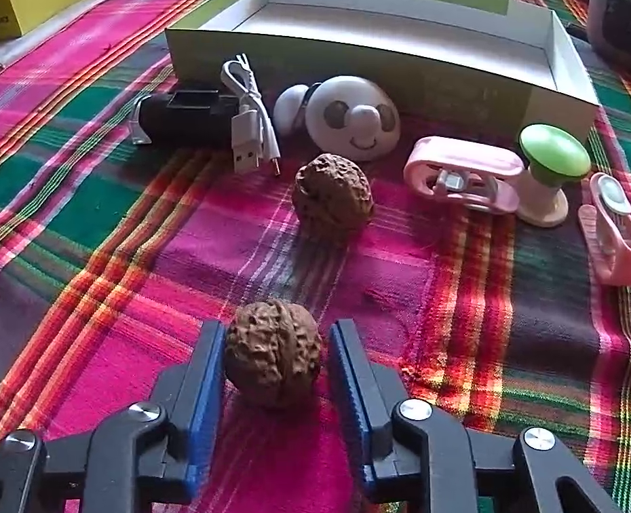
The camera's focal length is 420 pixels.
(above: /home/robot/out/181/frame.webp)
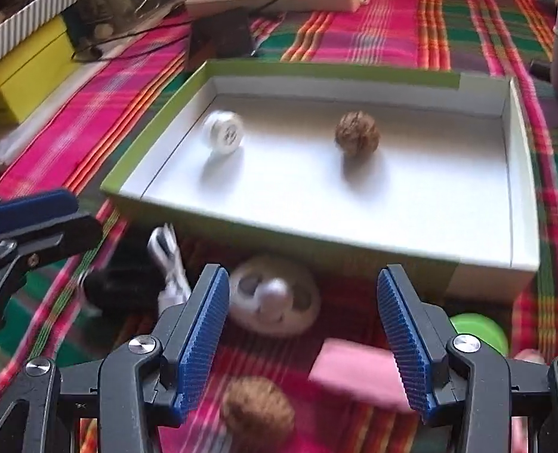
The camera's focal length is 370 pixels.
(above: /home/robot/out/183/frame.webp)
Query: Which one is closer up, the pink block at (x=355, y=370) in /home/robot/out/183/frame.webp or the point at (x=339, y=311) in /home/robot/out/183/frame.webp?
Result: Going with the pink block at (x=355, y=370) in /home/robot/out/183/frame.webp.
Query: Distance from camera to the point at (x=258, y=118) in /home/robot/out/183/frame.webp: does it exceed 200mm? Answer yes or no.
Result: yes
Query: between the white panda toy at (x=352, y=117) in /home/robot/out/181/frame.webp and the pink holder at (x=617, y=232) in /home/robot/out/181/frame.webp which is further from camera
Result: It would be the white panda toy.
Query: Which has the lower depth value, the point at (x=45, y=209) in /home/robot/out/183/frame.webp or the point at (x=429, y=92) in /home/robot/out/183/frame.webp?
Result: The closer one is the point at (x=45, y=209) in /home/robot/out/183/frame.webp.
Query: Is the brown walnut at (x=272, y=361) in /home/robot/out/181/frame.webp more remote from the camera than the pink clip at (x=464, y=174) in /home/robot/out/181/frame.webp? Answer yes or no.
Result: no
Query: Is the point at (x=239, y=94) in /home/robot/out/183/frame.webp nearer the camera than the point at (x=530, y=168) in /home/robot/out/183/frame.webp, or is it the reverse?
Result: Should be the point at (x=530, y=168) in /home/robot/out/183/frame.webp.
